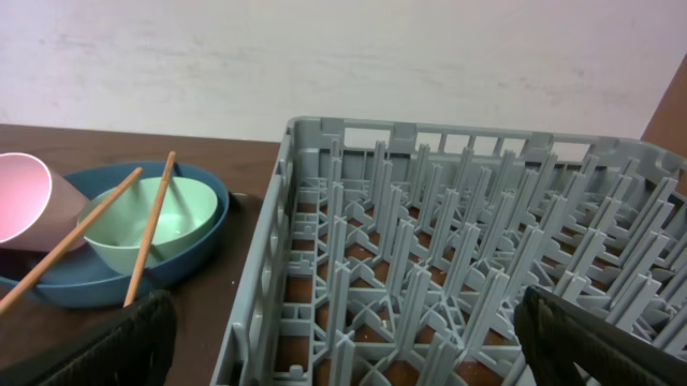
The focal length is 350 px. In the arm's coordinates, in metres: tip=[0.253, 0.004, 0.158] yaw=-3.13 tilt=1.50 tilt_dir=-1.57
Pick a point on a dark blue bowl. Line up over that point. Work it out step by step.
Dark blue bowl: pixel (93, 291)
Spot straight below the gripper: below the image
Offset right in the image ≈ -0.177 m
Offset up in the image ≈ 0.122 m
Image right, in the arm's axes = (cos(yaw), sin(yaw)) = (cos(-3.13), sin(-3.13)) = (-1.000, -0.012)
Image up, in the arm's axes = (-sin(yaw), cos(yaw)) = (0.012, -1.000)
Move = offset right × image right + offset up × image up = -0.177 × (-1.000, -0.012) + 0.122 × (0.012, -1.000) = (0.178, -0.120) m
Goal = tip + move = (0.253, 0.004) + (0.178, -0.120) = (0.431, -0.116) m
Distance to move = √(0.178² + (-0.120)²) = 0.215 m
Already lined up (within 0.02 m)? 0.215 ≥ 0.02, so no
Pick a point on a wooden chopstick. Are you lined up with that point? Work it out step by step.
Wooden chopstick: pixel (29, 280)
Spot straight below the gripper: below the image
Offset right in the image ≈ -0.206 m
Offset up in the image ≈ 0.109 m
Image right, in the arm's axes = (cos(yaw), sin(yaw)) = (cos(-3.13), sin(-3.13)) = (-1.000, -0.012)
Image up, in the arm's axes = (-sin(yaw), cos(yaw)) = (0.012, -1.000)
Move = offset right × image right + offset up × image up = -0.206 × (-1.000, -0.012) + 0.109 × (0.012, -1.000) = (0.207, -0.107) m
Goal = tip + move = (0.253, 0.004) + (0.207, -0.107) = (0.460, -0.103) m
Distance to move = √(0.207² + (-0.107)²) = 0.233 m
Lined up (within 0.02 m)? 0.233 ≥ 0.02, so no
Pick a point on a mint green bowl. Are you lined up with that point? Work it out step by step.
Mint green bowl: pixel (113, 236)
Spot straight below the gripper: below the image
Offset right in the image ≈ -0.217 m
Offset up in the image ≈ 0.210 m
Image right, in the arm's axes = (cos(yaw), sin(yaw)) = (cos(-3.13), sin(-3.13)) = (-1.000, -0.012)
Image up, in the arm's axes = (-sin(yaw), cos(yaw)) = (0.012, -1.000)
Move = offset right × image right + offset up × image up = -0.217 × (-1.000, -0.012) + 0.210 × (0.012, -1.000) = (0.220, -0.207) m
Goal = tip + move = (0.253, 0.004) + (0.220, -0.207) = (0.473, -0.203) m
Distance to move = √(0.220² + (-0.207)²) = 0.302 m
Lined up (within 0.02 m)? 0.302 ≥ 0.02, so no
